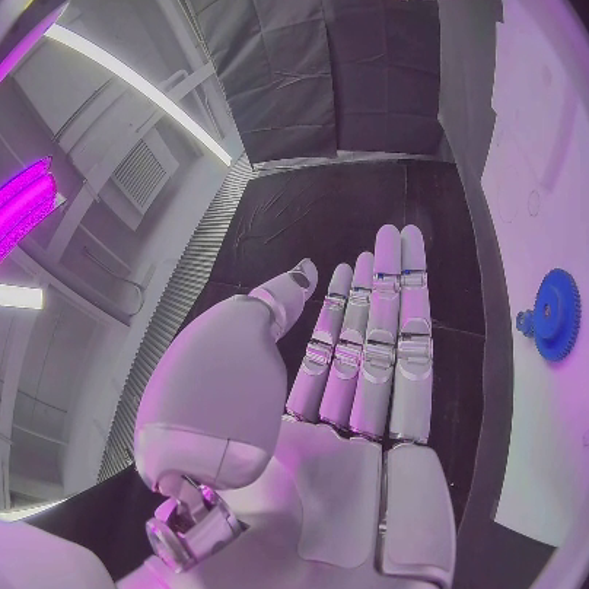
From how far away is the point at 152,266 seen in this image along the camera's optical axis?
1.656m

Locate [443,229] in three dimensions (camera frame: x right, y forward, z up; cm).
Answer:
(71.2, 77.5, 25.0)

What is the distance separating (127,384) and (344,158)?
208.5 cm

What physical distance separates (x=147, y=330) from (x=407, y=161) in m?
2.136

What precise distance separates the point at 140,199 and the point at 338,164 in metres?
1.798

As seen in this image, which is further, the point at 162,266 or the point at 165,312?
the point at 162,266

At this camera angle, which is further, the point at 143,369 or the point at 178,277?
the point at 178,277

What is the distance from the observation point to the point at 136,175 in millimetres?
1350

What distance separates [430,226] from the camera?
31.71 inches

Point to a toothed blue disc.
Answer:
(554, 312)

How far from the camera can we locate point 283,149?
1212 mm

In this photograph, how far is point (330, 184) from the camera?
1117 mm

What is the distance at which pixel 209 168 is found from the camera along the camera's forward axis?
1926mm

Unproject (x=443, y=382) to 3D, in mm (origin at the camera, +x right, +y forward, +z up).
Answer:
(555, 581, -250)

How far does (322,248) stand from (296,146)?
0.642 meters

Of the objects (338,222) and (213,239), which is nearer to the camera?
(338,222)

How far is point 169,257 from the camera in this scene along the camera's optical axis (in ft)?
5.510

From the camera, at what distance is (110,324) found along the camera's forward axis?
3.983 ft
